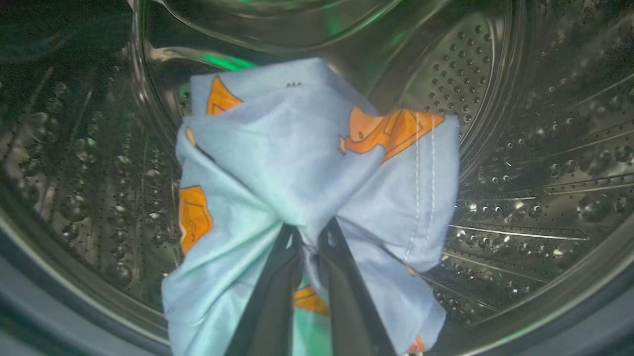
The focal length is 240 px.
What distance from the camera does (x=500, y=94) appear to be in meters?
0.299

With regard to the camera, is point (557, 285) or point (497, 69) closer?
point (557, 285)

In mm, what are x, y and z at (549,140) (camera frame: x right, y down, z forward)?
(246, -33, 244)

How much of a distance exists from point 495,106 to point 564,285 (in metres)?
0.244

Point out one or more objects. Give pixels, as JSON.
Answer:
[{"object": "clothes", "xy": [307, 168]}]

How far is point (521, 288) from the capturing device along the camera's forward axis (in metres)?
0.219

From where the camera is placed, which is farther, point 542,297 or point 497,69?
point 497,69

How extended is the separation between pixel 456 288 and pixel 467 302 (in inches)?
0.88

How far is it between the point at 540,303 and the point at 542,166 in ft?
0.549

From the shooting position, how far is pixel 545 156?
0.245 m

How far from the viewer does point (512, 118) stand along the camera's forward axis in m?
0.288

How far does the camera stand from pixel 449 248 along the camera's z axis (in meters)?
0.307

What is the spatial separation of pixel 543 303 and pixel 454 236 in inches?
6.89

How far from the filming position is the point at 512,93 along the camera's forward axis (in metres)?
0.286

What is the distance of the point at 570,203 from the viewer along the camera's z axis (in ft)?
0.702

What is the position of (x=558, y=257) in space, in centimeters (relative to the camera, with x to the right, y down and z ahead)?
(22.0, 7.8, 20.6)

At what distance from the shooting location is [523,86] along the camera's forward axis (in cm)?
27.3
